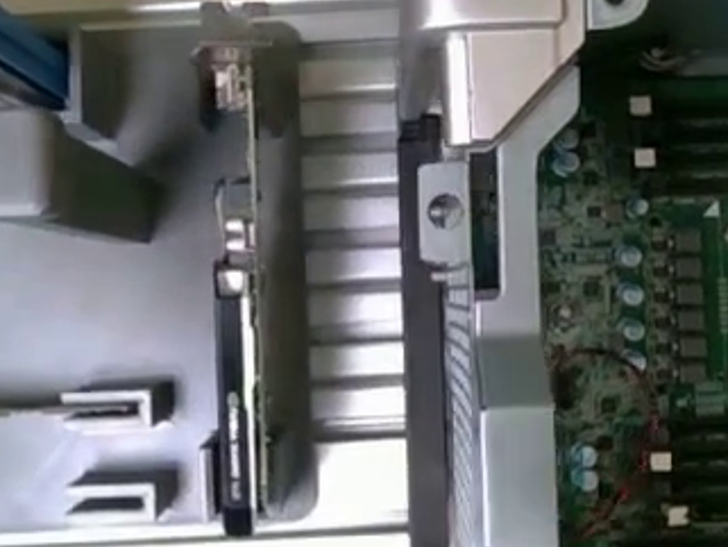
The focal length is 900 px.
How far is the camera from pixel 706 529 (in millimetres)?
348

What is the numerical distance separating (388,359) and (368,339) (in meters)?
0.012

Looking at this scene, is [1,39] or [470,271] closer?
[470,271]

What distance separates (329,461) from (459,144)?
0.198m

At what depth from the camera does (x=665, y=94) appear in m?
0.349

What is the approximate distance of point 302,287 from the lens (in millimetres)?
372

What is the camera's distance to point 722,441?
0.347 metres

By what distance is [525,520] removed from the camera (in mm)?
203

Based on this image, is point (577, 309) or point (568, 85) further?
point (577, 309)

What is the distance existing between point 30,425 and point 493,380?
0.763 feet

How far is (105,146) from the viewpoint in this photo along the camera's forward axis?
0.371m

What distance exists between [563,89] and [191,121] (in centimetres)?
19.5

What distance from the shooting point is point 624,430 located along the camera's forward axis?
35.1cm

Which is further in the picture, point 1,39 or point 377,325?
point 377,325

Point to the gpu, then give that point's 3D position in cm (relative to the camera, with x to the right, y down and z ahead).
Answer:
(239, 339), at (-4.1, 2.1, 29.2)

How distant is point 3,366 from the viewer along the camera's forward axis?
1.214 ft

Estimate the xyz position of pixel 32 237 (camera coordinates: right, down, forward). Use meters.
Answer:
(-0.137, -0.015, 0.372)

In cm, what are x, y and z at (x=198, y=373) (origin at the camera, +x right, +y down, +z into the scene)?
(-6.8, 4.1, 37.0)
